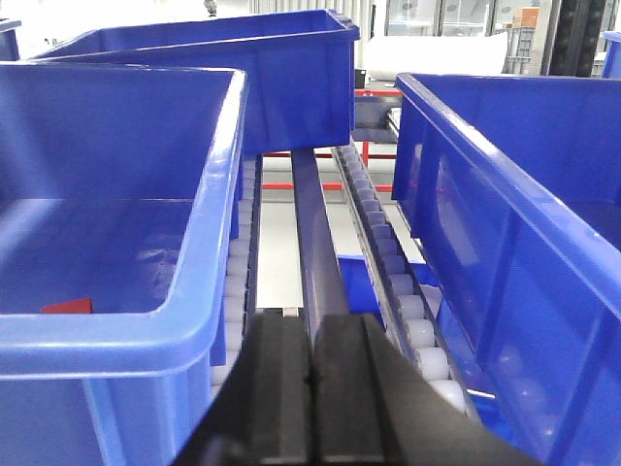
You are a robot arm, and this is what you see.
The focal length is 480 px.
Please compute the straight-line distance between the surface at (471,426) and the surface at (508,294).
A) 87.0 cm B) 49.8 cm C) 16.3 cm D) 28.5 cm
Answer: D)
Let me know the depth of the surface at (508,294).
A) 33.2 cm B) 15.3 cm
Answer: A)
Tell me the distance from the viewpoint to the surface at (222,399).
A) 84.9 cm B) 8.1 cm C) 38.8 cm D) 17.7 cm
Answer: B)
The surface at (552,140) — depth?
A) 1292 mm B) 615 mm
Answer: B)
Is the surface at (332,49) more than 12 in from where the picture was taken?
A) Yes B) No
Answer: A)
